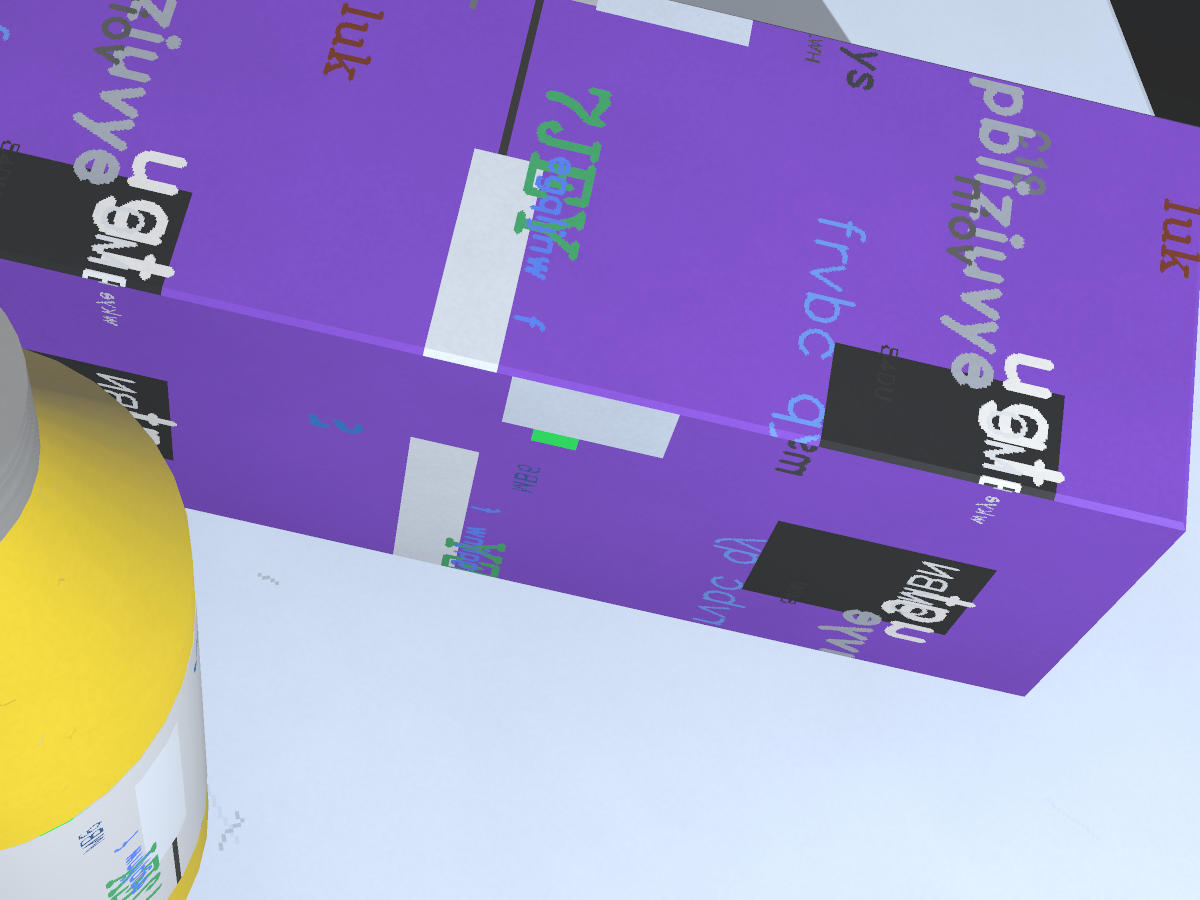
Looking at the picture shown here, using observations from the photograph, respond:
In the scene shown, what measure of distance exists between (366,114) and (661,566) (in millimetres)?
83

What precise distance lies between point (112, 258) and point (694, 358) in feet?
0.256

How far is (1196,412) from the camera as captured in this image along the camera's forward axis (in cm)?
37.5

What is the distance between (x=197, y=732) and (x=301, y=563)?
0.071 metres

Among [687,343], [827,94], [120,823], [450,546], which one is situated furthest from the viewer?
[450,546]

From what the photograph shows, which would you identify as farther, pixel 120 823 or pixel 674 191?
pixel 674 191

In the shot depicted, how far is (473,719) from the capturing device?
33.1cm

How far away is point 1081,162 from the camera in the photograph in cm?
30.9

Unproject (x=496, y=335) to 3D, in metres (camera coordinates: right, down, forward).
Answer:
(-0.014, -0.015, 0.283)

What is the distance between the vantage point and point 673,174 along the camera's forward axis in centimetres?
29.8

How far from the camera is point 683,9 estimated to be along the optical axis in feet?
1.020

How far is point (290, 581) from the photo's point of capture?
33.7 centimetres

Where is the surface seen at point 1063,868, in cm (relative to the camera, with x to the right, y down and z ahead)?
(7.3, 6.6, 33.5)

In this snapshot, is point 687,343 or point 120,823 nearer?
point 120,823

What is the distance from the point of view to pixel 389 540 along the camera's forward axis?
33.6 cm

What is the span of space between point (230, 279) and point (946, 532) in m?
0.105

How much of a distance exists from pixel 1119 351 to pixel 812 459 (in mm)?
47

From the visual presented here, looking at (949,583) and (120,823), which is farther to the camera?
(949,583)

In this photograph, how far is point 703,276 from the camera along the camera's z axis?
0.291 meters

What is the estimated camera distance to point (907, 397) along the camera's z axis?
288mm

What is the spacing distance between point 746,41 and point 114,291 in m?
0.098

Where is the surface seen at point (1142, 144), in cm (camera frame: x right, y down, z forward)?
(8.0, -4.5, 31.2)

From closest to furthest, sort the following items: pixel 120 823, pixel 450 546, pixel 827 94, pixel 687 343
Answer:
1. pixel 120 823
2. pixel 687 343
3. pixel 827 94
4. pixel 450 546
